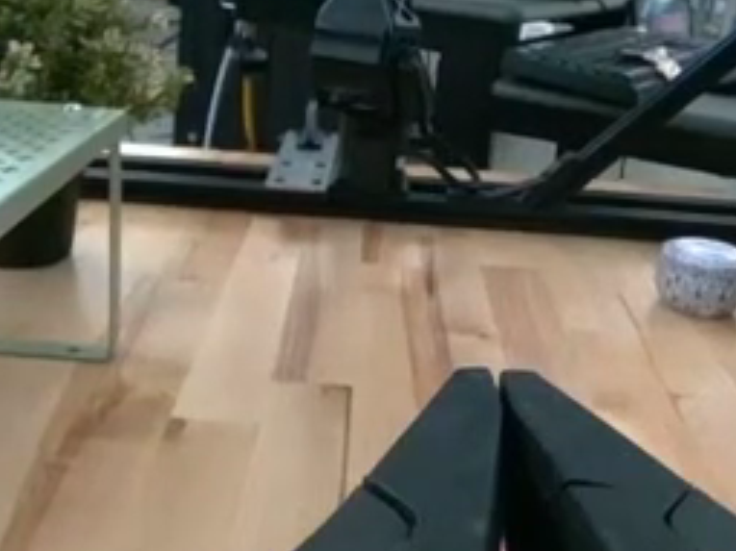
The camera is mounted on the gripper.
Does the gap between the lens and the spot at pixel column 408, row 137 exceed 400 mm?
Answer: Yep
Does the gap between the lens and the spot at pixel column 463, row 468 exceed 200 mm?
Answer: Nope
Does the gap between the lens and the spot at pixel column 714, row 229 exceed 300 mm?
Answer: Yep
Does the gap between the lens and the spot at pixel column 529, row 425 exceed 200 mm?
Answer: Nope
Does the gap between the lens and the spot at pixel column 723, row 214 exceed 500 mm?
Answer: Yep
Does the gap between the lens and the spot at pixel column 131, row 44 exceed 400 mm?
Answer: Yep
